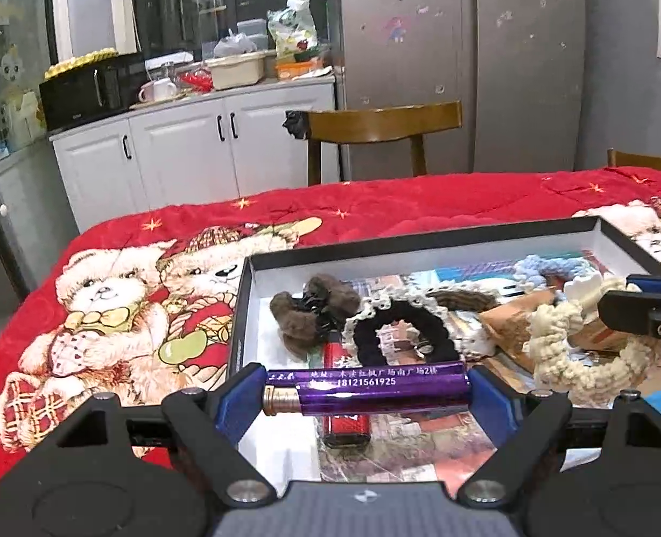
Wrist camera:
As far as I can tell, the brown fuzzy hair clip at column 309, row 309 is 25.5 cm from the camera.
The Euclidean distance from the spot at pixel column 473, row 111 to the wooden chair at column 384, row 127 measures 46.8 cm.
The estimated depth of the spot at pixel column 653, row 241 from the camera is 33.8 cm.
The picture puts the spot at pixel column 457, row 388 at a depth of 14.0 cm.
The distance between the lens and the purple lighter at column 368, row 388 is 14.3 cm.
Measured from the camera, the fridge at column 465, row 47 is 114.0 cm away.
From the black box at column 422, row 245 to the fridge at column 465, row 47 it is 115.7 cm.
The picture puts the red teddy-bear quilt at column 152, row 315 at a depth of 31.7 cm.
